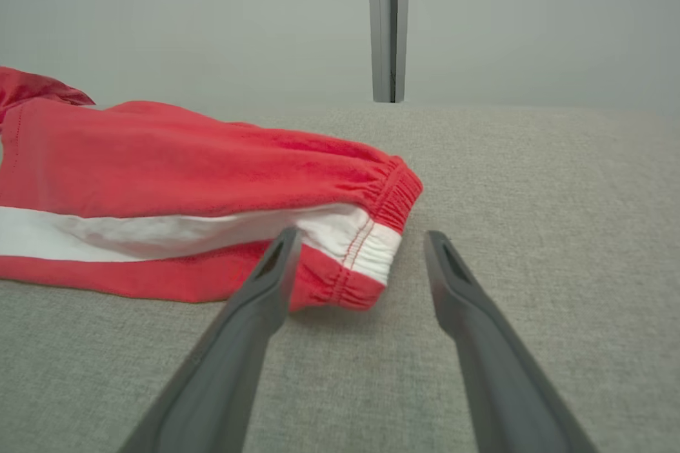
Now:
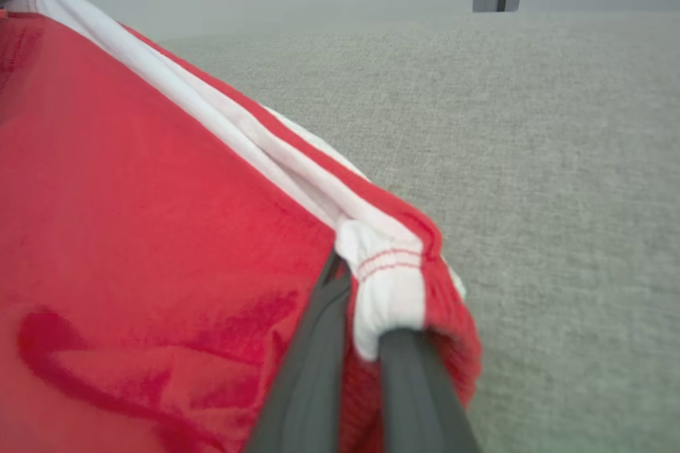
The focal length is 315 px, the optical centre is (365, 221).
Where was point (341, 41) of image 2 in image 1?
[276, 114]
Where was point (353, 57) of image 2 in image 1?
[284, 123]
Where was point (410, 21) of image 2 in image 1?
[321, 105]
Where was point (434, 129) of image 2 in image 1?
hidden
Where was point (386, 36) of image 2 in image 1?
[305, 113]
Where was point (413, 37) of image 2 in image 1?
[322, 114]
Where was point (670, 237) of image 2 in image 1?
[427, 197]
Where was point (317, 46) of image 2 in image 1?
[260, 116]
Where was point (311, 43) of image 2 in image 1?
[255, 114]
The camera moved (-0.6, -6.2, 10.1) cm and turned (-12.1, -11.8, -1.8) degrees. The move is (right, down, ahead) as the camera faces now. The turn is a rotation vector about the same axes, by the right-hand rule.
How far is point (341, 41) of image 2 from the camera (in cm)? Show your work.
In image 1: (276, 114)
Lens distortion: small
Corrected for the turn = (276, 114) rotated by (12.1, 11.8, 1.8) degrees = (343, 36)
Parallax in y = 36 - 41 = -5 px, too small to triangulate
Estimated depth ≈ 21.8 cm
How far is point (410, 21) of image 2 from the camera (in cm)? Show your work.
In image 1: (321, 105)
Lens distortion: small
Corrected for the turn = (321, 105) rotated by (12.1, 11.8, 1.8) degrees = (390, 22)
Parallax in x = 390 - 410 = -20 px
Pixels from centre = 390 - 365 = 25 px
Depth = (focal length * move right - pixels from centre * move ahead) / parallax = (315 * (-0.6) - 25 * 10.1) / (-20) = (-189 - 252.5) / (-20) = -441.5 / (-20) = 22.1 cm
